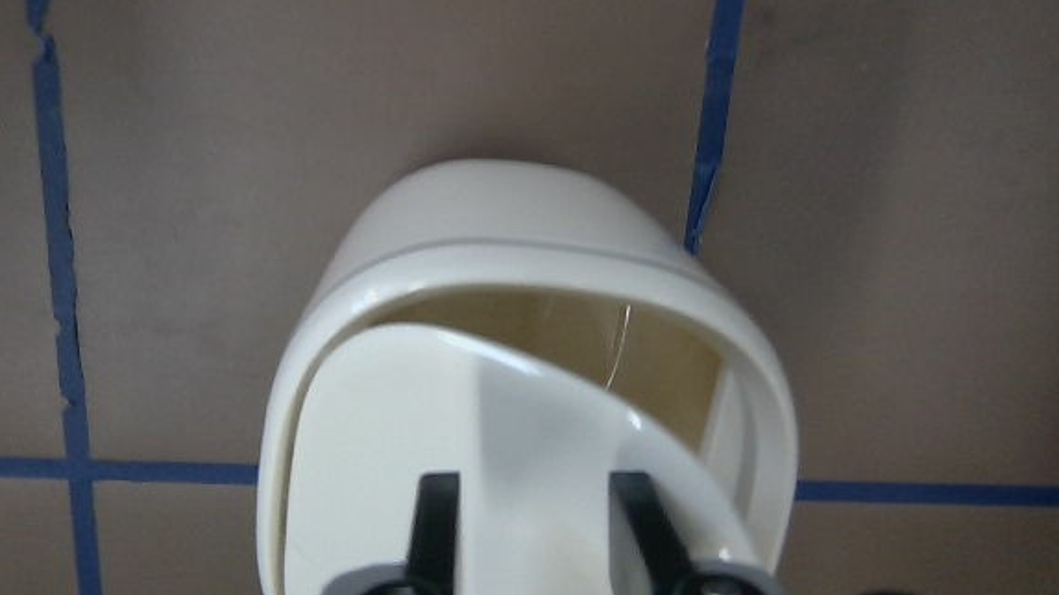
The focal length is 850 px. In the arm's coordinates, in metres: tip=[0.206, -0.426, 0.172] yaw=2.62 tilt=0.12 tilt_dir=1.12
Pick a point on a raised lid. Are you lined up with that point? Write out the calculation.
Raised lid: pixel (512, 420)
Where the gripper would land: (531, 493)
Gap right in the image ≈ -0.004 m
Gap up in the image ≈ 0.014 m
Image right, in the arm's axes = (cos(yaw), sin(yaw)) = (cos(2.62), sin(2.62)) = (-0.867, 0.498)
Image up, in the arm's axes = (-sin(yaw), cos(yaw)) = (-0.498, -0.867)
Move = gap right · image right + gap up · image up = -0.004 · (-0.867, 0.498) + 0.014 · (-0.498, -0.867) = (-0.004, -0.014) m
Goal = tip + move = (0.206, -0.426) + (-0.004, -0.014) = (0.202, -0.440) m
Distance to move = √((-0.004)² + (-0.014)²) = 0.015 m
Lined up (within 0.02 m)? 0.015 < 0.02, so yes
